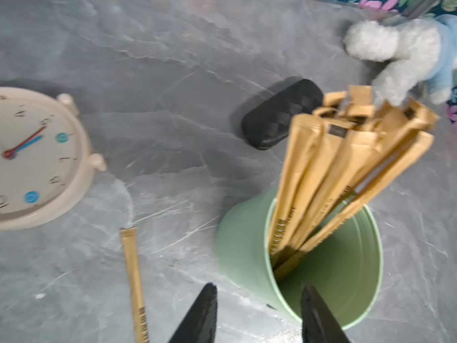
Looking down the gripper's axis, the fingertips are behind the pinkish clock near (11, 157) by 130 millimetres.
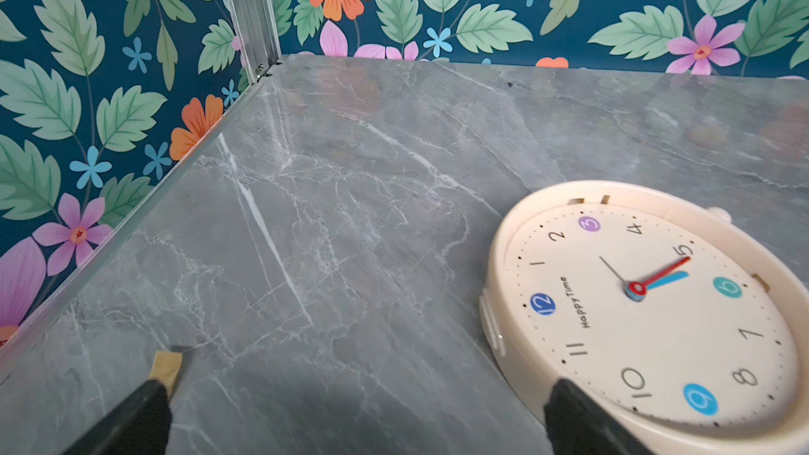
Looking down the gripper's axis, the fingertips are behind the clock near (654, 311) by 62 millimetres.
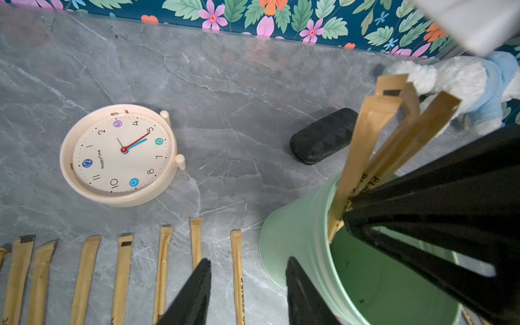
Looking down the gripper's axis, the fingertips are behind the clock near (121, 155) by 145 millimetres.
